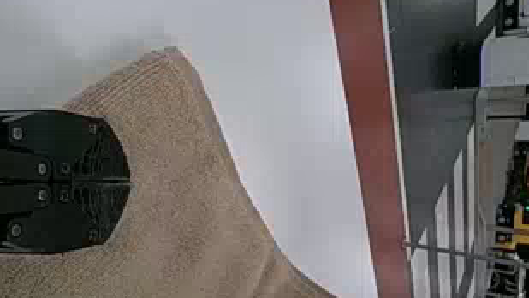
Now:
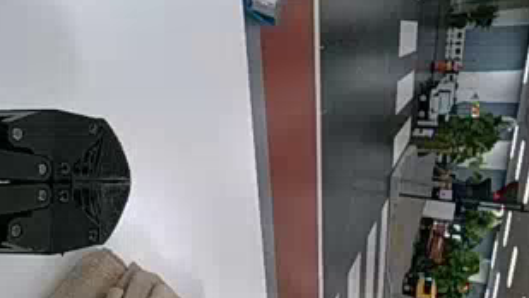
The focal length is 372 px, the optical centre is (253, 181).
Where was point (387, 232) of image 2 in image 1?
[475, 161]
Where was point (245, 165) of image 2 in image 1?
[318, 25]
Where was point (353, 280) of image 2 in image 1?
[440, 213]
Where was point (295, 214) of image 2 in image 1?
[371, 147]
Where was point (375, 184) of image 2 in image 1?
[458, 109]
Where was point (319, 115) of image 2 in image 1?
[387, 35]
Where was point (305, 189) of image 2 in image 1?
[379, 119]
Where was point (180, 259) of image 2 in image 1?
[253, 137]
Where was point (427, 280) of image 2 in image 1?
[525, 209]
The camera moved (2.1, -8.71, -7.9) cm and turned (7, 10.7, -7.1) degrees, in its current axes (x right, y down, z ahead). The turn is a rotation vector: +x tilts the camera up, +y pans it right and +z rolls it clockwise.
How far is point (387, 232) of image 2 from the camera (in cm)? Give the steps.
In image 1: (475, 161)
Lens distortion: small
Without the rotation = (475, 161) rotated by (-7, -10.7, 7.1) degrees = (388, 228)
Disparity in y = 228 - 232 = -4 px, too small to triangulate
Depth ~ 670.7 cm
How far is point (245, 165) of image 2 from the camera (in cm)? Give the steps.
In image 1: (318, 25)
Lens distortion: small
Without the rotation = (318, 25) rotated by (-7, -10.7, 7.1) degrees = (262, 83)
Disparity in y = 83 - 165 = -82 px
Pixels from centre = 83 - 181 = -98 px
Depth = (focal length * move down - pixels from centre * move ahead) / disparity = (372 * (-8.71) - (-98) * (-7.9)) / (-82) = (-3240.12 - 774.2) / (-82) = -4014.32 / (-82) = 49.0 cm
